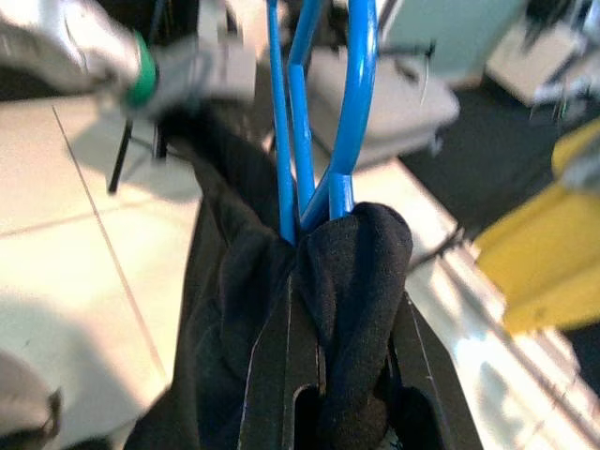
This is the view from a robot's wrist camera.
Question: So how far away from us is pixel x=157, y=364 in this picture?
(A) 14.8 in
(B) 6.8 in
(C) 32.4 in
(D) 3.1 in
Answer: C

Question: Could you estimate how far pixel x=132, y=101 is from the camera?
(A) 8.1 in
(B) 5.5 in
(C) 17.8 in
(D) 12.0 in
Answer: D

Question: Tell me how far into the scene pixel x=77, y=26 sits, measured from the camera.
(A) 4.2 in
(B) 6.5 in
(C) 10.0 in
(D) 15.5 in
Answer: C

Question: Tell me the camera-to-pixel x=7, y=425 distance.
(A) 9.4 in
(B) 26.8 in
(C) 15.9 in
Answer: C

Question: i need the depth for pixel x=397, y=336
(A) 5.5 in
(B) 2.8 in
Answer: B

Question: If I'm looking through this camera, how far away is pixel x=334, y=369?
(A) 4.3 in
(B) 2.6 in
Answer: B

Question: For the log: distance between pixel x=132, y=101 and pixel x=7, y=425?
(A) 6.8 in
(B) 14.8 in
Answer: B

